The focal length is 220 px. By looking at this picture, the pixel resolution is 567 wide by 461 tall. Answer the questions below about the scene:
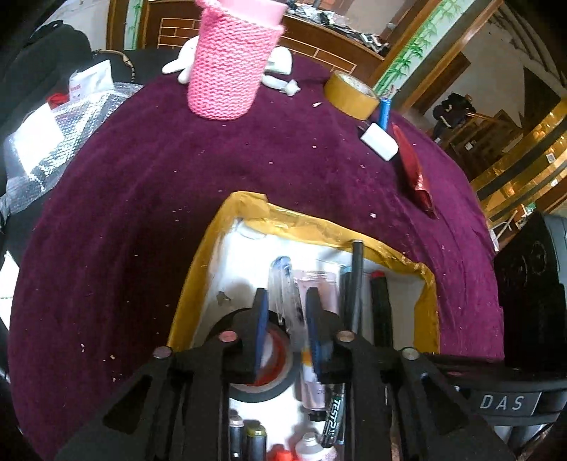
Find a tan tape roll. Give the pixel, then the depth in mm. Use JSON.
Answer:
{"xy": [351, 94], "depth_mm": 301}

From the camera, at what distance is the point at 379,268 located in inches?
6.77

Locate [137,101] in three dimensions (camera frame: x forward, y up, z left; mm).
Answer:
(176, 164, 176)

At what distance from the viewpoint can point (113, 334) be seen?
9.8 centimetres

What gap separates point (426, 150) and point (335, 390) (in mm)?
561

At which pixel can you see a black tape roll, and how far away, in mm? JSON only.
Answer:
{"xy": [273, 385], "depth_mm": 111}

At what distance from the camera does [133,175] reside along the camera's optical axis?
0.475 ft

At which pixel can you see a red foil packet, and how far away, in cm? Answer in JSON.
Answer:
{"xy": [413, 170], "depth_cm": 26.9}

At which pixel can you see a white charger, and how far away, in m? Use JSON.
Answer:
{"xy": [379, 142], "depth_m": 0.289}

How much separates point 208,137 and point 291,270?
0.152m

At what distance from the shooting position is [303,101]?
0.290 m

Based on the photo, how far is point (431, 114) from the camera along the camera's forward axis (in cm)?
318.4

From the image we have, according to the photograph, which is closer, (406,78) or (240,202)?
(240,202)

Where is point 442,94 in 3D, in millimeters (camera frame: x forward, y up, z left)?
(2919, 3084, -3373)

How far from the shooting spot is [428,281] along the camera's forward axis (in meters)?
0.162

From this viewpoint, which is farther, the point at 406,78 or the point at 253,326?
the point at 406,78

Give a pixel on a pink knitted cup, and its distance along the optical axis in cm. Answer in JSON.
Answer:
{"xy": [230, 67], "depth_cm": 14.8}

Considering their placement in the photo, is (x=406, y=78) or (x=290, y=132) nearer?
(x=290, y=132)

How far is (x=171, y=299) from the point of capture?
4.90 inches

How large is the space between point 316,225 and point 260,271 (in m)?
0.049

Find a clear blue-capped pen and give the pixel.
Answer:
(284, 284)

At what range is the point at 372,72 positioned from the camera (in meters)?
0.764
